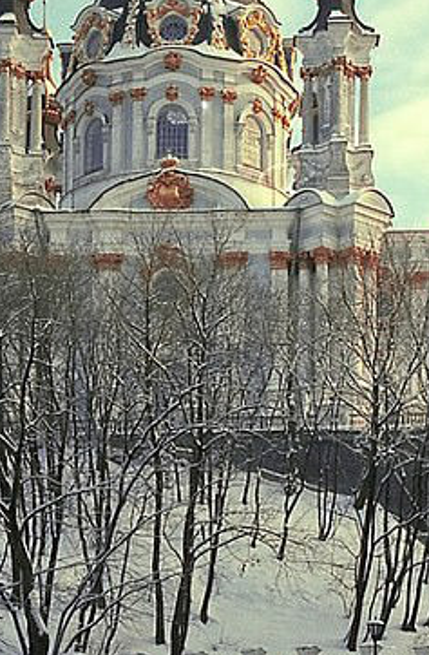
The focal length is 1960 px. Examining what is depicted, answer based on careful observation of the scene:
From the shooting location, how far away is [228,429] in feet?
144

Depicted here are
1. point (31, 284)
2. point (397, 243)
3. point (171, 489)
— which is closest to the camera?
point (31, 284)

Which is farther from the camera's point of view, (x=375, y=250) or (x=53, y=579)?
(x=375, y=250)

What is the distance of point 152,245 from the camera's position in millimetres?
57237

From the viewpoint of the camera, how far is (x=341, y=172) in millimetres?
77123

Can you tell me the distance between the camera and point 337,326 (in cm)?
5872

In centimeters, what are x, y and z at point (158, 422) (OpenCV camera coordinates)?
(-116, 197, 4076)

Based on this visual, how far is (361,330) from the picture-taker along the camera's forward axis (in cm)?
5424

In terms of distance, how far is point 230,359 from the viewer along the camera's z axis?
48.5m

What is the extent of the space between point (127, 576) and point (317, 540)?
8250 millimetres

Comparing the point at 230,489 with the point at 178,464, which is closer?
the point at 178,464

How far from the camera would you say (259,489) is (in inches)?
2365

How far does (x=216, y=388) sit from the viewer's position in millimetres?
47776

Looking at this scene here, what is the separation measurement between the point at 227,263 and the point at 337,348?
814 centimetres

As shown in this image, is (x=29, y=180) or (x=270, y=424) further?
(x=29, y=180)

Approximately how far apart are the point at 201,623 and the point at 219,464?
462 cm

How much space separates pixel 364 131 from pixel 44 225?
13.9 metres

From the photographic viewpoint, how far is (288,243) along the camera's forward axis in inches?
2928

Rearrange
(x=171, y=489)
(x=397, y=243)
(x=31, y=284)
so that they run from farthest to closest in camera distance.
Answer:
(x=397, y=243), (x=171, y=489), (x=31, y=284)

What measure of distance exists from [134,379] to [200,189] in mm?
29652

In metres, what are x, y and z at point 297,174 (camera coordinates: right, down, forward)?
(3.33, -6.10, 78.48)

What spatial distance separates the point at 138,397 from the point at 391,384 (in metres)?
7.87

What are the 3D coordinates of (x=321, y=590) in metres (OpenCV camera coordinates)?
(2.90, 7.15, 53.13)
